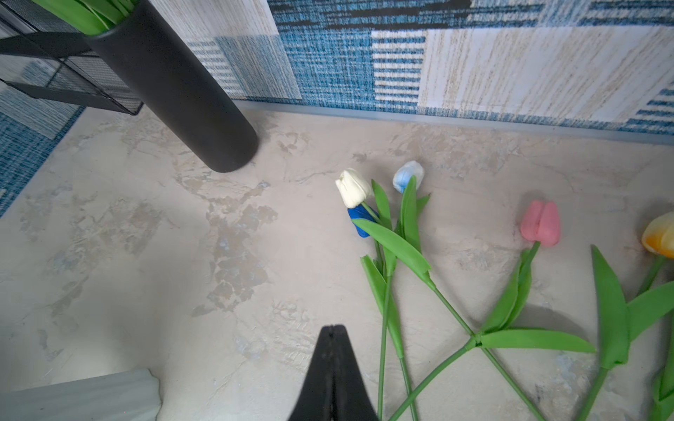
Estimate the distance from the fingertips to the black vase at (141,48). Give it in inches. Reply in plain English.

Straight-line range from the fingertips to the black vase at (141,48): 12.4 inches.

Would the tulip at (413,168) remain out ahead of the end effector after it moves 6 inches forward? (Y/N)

Y

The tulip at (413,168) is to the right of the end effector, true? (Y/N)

Y

